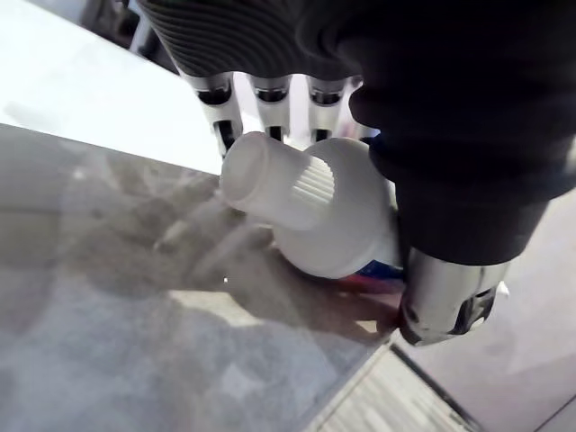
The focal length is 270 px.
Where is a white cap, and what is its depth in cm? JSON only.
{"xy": [274, 182], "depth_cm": 7.1}
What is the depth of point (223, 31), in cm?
5.2
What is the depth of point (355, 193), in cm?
7.4
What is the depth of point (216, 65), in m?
0.061
